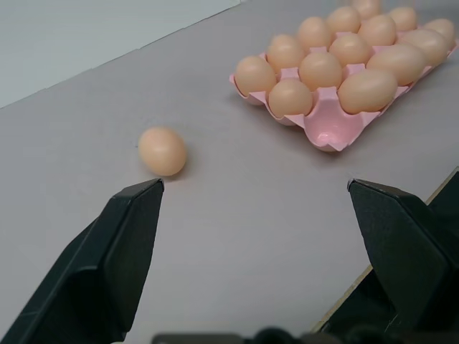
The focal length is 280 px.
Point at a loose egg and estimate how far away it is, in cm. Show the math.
Position in the image: (163, 150)
Edges: (143, 132), (181, 169)
Size in pixels = √((181 - 143)² + (169 - 132)²) = 53 px
Physical size ≈ 4.4 cm
Distance = focal length · physical size / size in pixels = 280 · 4.4 / 53 = 23.2 cm
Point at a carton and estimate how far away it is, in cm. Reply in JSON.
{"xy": [326, 130], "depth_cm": 26.1}
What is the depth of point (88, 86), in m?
0.338
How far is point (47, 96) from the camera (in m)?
0.331
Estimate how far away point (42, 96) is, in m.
0.332
